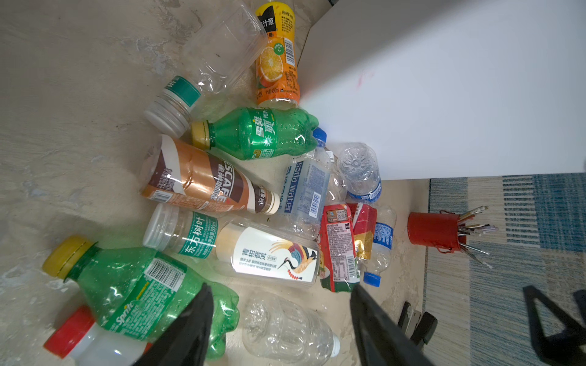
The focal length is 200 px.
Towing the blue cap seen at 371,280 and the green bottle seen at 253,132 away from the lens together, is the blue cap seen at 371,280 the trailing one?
no
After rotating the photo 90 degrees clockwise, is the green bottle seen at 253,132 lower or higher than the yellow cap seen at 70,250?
lower
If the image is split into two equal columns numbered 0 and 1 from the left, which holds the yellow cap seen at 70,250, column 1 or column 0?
column 0
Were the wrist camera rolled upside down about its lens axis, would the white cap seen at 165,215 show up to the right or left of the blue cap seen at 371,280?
right
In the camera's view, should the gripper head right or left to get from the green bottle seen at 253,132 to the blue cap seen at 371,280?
right
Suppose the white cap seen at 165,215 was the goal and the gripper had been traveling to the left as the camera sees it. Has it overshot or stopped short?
stopped short
